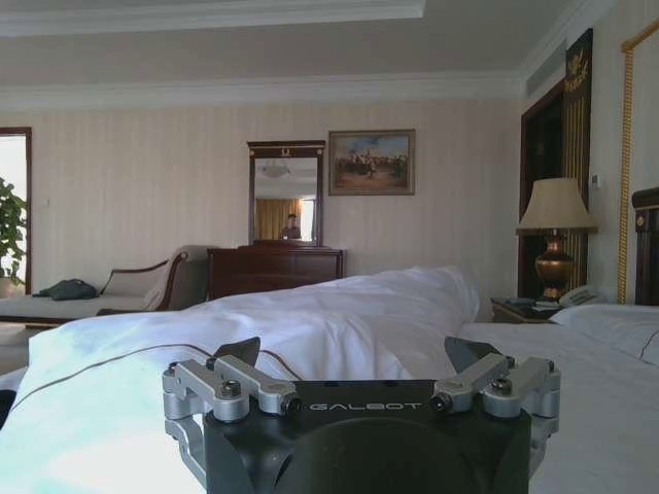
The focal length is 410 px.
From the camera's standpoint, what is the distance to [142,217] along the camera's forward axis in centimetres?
399.5

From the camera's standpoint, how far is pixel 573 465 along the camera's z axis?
64.5 centimetres

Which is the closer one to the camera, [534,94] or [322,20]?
[322,20]

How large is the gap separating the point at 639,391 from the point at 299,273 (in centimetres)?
261.9

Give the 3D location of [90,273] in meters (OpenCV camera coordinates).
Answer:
(-2.413, 0.219, 4.053)

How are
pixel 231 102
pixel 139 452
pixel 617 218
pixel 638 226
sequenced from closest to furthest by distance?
pixel 139 452 → pixel 638 226 → pixel 617 218 → pixel 231 102

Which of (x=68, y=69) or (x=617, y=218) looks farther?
(x=68, y=69)

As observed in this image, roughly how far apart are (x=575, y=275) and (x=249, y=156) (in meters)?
2.823

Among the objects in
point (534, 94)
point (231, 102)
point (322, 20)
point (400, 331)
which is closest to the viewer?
point (400, 331)

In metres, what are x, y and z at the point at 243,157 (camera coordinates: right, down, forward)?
(-0.831, -0.894, 3.881)

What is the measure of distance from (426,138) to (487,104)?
1.997 ft

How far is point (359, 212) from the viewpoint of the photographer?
12.377 feet

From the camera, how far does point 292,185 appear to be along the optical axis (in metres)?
3.797

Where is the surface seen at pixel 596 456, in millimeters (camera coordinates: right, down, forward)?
(447, 345, 675)

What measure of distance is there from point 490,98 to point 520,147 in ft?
1.710

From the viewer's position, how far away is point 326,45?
3157 mm

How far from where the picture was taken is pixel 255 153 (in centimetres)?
381.2

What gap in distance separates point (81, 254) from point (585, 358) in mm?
4339

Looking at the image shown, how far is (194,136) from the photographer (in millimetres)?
3928

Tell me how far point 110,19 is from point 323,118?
71.61 inches

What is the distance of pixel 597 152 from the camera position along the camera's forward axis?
234.5cm

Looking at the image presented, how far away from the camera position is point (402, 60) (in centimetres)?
338.4

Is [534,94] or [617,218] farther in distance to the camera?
[534,94]
